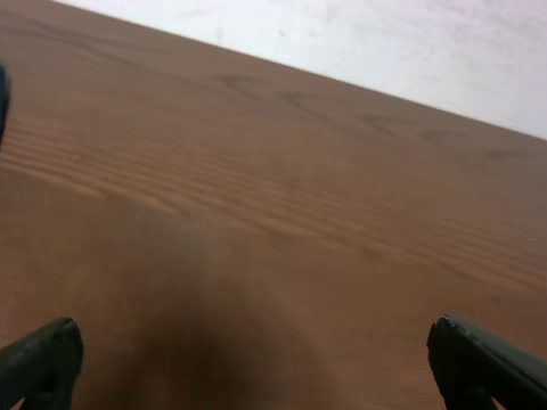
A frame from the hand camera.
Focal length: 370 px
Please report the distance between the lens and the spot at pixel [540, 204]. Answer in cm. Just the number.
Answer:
47.8
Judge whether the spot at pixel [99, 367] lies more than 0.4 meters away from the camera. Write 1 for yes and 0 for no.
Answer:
0
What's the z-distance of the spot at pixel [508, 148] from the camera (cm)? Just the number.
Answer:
57.0
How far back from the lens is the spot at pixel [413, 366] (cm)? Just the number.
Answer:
26.4
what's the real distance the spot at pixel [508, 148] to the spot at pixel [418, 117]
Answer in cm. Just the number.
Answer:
14.6
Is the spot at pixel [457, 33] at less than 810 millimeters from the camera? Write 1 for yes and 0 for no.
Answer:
1
